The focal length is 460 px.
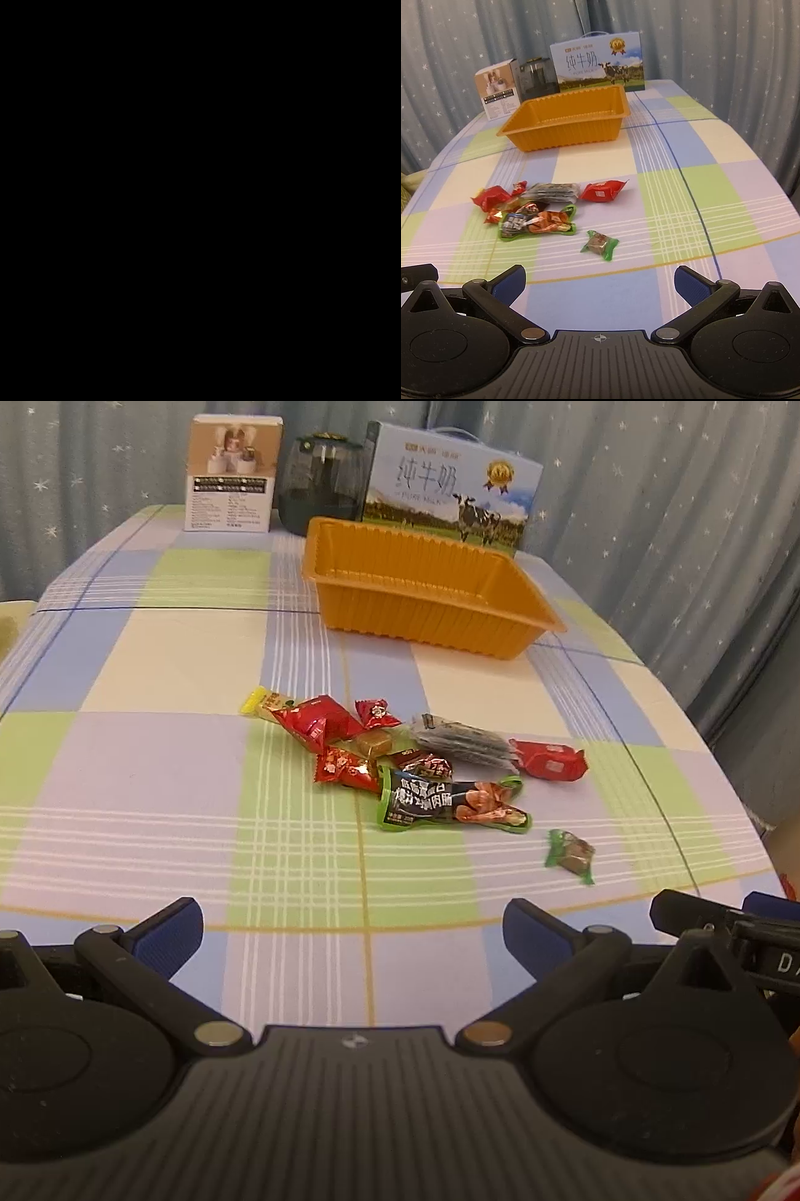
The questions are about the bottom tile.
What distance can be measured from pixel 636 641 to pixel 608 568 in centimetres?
33.9

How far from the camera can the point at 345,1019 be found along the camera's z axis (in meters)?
0.22

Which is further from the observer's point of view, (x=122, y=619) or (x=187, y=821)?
(x=122, y=619)

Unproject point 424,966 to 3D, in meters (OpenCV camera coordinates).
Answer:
(0.015, 0.092, 0.246)

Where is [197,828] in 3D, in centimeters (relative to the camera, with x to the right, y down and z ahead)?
(-12.4, 1.8, 26.4)

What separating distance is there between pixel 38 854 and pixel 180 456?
81.2 cm

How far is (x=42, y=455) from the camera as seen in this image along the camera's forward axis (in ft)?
1.59

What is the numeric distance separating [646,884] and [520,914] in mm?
263

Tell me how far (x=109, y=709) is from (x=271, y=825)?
0.17m

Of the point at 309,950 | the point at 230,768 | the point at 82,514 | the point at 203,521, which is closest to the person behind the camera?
the point at 309,950

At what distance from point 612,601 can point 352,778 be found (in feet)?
3.61

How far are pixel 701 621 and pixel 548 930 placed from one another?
1.36m

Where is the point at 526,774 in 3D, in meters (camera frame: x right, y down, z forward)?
(0.106, -0.022, 0.372)

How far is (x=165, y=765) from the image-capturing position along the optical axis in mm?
287

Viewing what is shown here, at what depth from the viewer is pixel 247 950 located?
0.23 m

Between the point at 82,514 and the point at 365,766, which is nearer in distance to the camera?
the point at 365,766

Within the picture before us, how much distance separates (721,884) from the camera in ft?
1.14

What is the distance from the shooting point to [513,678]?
46.9 cm

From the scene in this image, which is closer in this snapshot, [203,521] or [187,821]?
[187,821]

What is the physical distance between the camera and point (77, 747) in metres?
0.27

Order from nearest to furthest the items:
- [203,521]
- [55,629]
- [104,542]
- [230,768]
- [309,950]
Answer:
[309,950], [230,768], [55,629], [104,542], [203,521]

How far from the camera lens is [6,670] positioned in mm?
298

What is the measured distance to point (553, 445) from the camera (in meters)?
0.69
